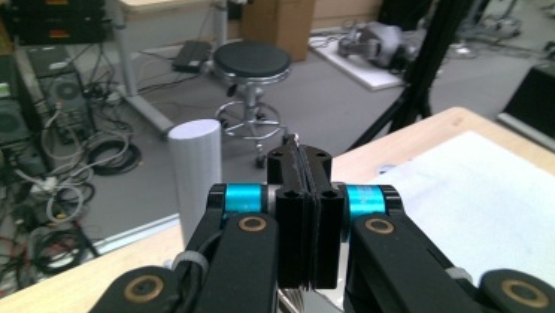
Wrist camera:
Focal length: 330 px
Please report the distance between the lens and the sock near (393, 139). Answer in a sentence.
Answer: No sock in view, so I can't say.
If you measured from the camera, would the spot at (330, 39) or the spot at (333, 93) be closer? Answer in a sentence.
Answer: The spot at (333, 93) is closest.
Does this frame include the post? (Y/N)
Answer: Y
